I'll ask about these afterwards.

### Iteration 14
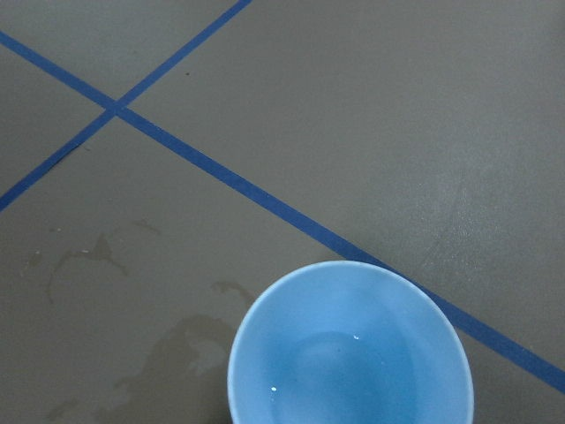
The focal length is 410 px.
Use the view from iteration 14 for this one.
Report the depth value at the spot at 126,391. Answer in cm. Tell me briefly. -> Close to 20.7 cm.
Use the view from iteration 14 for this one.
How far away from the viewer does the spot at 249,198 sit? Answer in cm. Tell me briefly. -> About 25.9 cm from the camera.

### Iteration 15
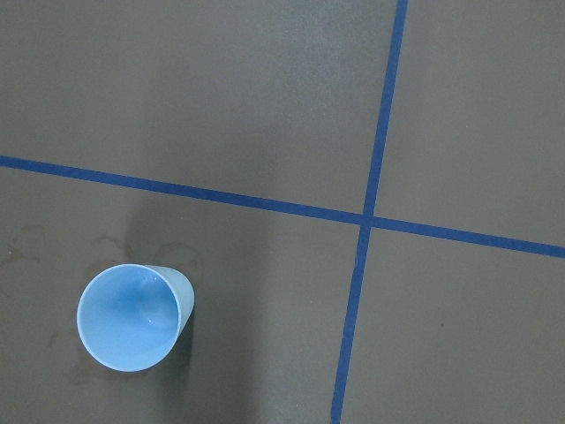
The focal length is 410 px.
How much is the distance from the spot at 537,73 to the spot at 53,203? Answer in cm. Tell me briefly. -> Close to 46.8 cm.
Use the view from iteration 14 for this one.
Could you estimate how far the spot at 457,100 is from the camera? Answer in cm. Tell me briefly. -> 28.9 cm, roughly.
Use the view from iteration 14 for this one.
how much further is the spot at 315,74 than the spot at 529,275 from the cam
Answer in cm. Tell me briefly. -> The spot at 315,74 is farther by 8.3 cm.
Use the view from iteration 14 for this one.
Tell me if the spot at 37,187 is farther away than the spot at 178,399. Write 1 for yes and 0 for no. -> 1
